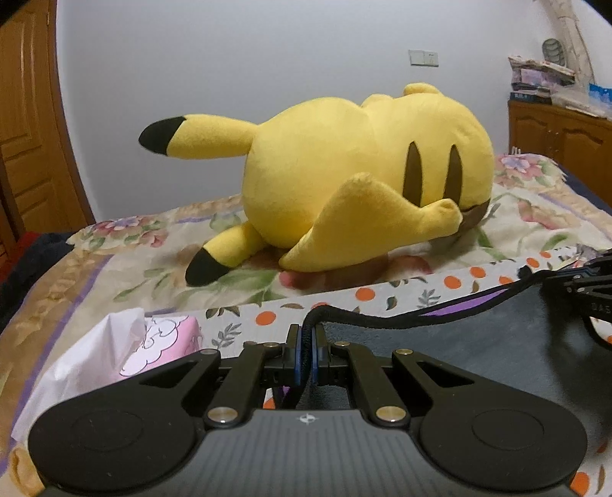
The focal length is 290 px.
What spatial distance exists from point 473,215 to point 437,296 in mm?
168

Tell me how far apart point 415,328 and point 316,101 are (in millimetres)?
327

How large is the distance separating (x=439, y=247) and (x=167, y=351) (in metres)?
0.390

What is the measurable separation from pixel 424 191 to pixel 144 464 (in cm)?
39.0

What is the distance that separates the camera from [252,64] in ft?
3.645

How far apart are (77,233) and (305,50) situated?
1.250 meters

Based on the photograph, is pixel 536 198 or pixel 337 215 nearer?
pixel 337 215

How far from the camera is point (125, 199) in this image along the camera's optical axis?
137.8 cm

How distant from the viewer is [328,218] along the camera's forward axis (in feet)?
0.930

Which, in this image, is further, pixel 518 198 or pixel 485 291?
pixel 518 198

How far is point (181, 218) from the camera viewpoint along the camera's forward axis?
0.630 m

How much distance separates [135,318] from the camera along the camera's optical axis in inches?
7.34

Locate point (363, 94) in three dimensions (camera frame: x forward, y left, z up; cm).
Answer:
(123.5, -27.7, 86.5)

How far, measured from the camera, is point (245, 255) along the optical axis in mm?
428

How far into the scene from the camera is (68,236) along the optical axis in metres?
0.547

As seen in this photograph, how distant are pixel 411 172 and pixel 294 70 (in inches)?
46.14

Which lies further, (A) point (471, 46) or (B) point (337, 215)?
(A) point (471, 46)

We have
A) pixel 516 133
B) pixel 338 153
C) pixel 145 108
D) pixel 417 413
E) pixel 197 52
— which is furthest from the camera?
pixel 516 133

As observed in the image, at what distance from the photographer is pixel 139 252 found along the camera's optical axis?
1.658 feet

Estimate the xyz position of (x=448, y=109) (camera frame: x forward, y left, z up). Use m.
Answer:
(0.333, -0.204, 0.228)

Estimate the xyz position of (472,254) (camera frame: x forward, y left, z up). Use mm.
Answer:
(388, -253, 16)

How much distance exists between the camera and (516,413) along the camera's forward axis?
50 mm

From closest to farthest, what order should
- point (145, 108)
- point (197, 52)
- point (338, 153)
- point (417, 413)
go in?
point (417, 413) → point (338, 153) → point (197, 52) → point (145, 108)
